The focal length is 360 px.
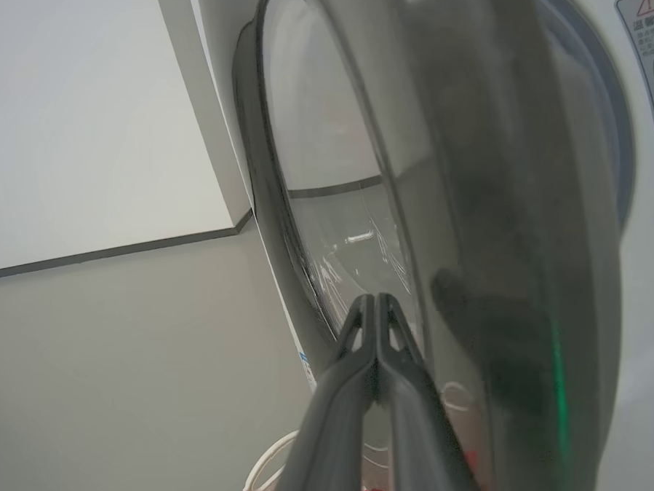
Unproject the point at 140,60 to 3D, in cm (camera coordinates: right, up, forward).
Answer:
(-66.3, 65.5, 131.4)

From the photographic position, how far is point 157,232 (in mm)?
1574

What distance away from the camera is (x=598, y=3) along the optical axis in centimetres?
16.5

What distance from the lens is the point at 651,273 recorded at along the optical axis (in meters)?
0.194

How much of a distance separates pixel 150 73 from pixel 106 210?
573 mm

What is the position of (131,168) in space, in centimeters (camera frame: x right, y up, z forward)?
(-77.0, 30.1, 147.5)

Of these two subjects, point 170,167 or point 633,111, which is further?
point 170,167

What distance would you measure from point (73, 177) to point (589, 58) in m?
1.704

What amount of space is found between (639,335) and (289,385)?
0.632 meters

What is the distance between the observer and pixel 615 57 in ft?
0.555

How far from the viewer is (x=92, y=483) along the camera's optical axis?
2.020 ft

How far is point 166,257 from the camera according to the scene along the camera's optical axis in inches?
58.94

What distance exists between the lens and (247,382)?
76.1cm

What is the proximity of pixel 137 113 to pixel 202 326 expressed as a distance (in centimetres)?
90.7

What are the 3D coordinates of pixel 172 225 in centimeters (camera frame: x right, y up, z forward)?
(-65.1, 8.1, 156.8)

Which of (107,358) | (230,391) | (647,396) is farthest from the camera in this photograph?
(107,358)

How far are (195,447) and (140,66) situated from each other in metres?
1.284

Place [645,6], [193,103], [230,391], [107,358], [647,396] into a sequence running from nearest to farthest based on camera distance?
[645,6] < [647,396] < [230,391] < [107,358] < [193,103]

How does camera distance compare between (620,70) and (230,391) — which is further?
(230,391)

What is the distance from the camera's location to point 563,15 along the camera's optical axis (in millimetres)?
178

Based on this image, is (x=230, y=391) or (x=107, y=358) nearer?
(x=230, y=391)

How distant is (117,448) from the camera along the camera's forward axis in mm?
672

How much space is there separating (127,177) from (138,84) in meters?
0.359
